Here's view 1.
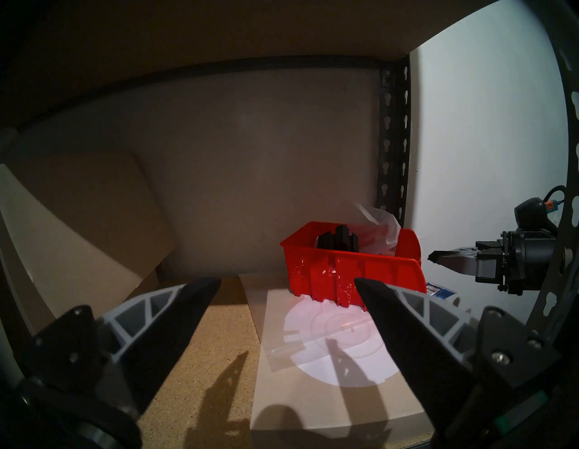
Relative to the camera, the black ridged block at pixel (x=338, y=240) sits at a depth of 0.24 metres.
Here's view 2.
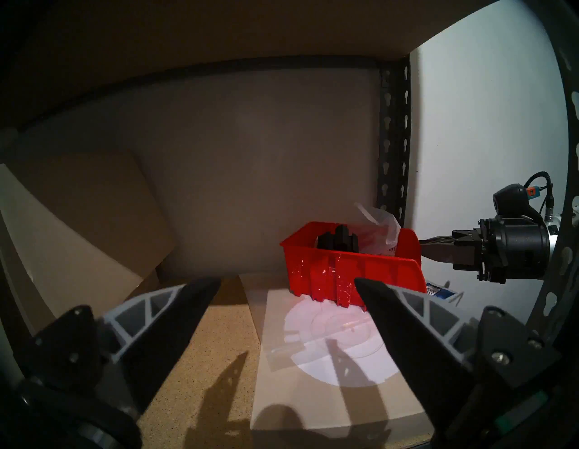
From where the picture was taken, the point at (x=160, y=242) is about 0.33 metres away.
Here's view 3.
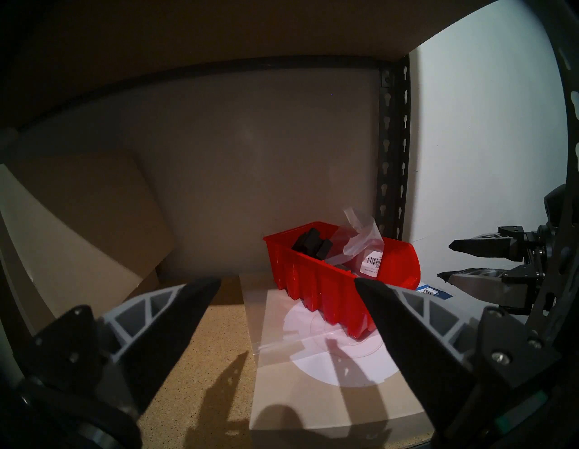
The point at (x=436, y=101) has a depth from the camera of 0.35 metres.
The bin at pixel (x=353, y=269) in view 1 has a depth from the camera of 0.23 metres.
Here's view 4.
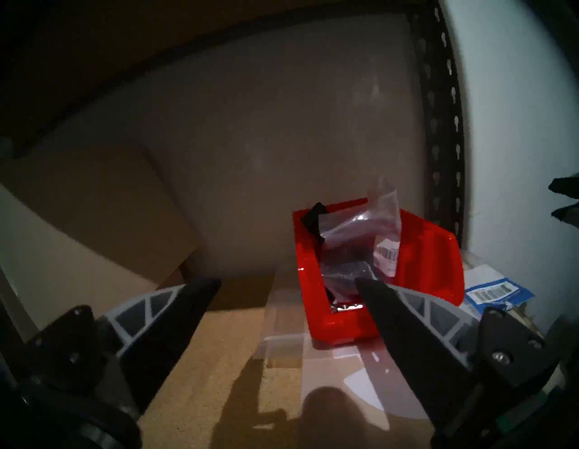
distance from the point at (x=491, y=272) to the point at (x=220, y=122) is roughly 0.38 metres
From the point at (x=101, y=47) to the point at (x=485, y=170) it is 0.57 metres.
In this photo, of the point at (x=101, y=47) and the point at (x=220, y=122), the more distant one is the point at (x=220, y=122).
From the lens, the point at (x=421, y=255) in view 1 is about 0.45 metres away.
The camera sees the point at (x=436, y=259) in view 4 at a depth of 0.15 metres.
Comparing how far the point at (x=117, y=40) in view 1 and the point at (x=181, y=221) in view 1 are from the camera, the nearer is the point at (x=117, y=40) in view 1.
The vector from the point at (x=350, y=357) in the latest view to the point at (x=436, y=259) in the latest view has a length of 0.10 metres.
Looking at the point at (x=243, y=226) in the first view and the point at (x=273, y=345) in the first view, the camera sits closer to the point at (x=273, y=345) in the first view.
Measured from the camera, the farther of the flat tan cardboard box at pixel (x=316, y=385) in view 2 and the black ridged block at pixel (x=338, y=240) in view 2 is the black ridged block.
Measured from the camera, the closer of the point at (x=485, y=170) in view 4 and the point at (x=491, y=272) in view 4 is the point at (x=491, y=272) in view 4.
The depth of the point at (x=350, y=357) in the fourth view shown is 0.15 metres.
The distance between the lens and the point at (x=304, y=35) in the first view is 0.24 metres.
